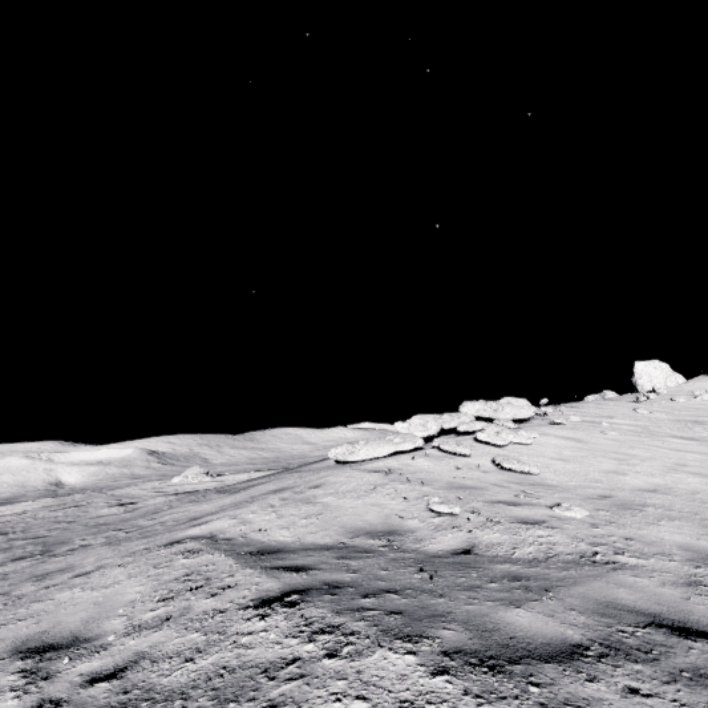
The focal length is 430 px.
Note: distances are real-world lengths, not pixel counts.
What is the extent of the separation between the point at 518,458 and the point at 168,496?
14.1m

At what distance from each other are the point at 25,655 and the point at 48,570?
4461mm

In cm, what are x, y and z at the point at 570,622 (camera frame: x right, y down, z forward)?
(173, 215, 329)

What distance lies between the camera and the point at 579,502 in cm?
753

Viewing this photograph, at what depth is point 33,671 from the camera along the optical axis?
388cm

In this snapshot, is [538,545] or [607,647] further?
[538,545]

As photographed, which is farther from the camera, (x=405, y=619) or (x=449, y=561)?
(x=449, y=561)

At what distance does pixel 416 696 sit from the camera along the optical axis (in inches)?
93.5

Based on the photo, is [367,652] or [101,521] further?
[101,521]

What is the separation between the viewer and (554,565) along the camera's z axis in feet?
16.2

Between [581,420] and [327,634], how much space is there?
16262 millimetres

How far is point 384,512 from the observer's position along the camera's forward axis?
7.39 meters

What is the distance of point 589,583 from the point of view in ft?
13.6

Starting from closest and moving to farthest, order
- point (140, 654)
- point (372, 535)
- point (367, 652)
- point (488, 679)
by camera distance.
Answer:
point (488, 679) < point (367, 652) < point (140, 654) < point (372, 535)

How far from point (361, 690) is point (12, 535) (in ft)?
55.1

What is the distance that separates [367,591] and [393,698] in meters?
1.74

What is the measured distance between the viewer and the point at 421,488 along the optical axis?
27.4 ft

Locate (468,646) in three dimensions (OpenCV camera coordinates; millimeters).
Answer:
(791, 2012, 2865)

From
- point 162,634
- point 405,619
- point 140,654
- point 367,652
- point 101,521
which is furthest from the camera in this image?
point 101,521

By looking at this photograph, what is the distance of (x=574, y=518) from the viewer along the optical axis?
21.5 ft

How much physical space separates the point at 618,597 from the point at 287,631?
303cm

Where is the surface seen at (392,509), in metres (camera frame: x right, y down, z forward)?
(0.71, 2.77, 7.45)

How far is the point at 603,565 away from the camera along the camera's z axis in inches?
193
